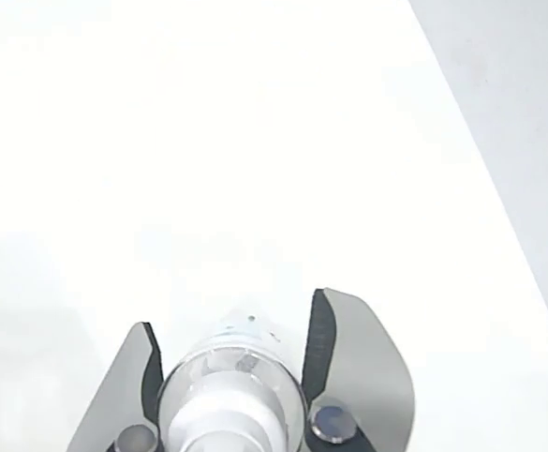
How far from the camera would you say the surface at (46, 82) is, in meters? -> 0.233 meters.
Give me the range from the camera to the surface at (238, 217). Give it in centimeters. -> 22.1 centimeters.
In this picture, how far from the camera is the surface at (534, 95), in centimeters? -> 80.9 centimeters.
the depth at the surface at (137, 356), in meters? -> 0.109 meters.
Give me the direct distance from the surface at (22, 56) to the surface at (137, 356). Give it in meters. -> 0.197 meters.
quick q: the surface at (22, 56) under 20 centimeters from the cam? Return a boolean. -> False
